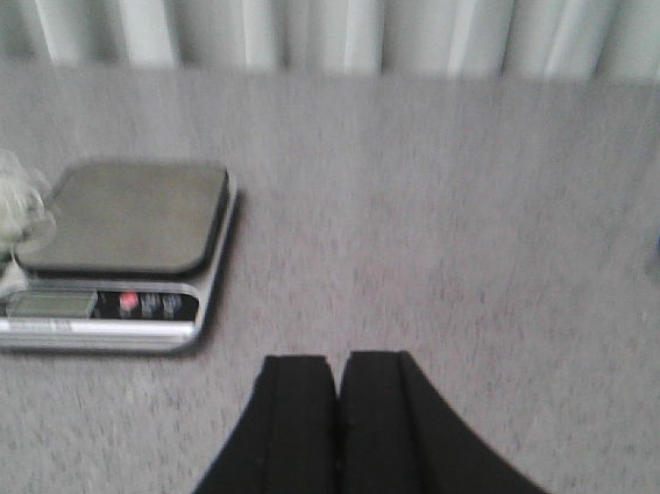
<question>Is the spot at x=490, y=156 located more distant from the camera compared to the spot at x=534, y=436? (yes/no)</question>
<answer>Yes.</answer>
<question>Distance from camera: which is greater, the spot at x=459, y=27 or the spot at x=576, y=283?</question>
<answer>The spot at x=459, y=27.</answer>
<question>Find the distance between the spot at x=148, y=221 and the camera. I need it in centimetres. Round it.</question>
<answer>44 cm.</answer>
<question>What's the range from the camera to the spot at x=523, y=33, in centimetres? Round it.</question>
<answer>73 cm.</answer>
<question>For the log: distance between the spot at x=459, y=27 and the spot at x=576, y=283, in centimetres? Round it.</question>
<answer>41 cm.</answer>
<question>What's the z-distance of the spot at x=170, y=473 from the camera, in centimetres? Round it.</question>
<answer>32 cm.</answer>
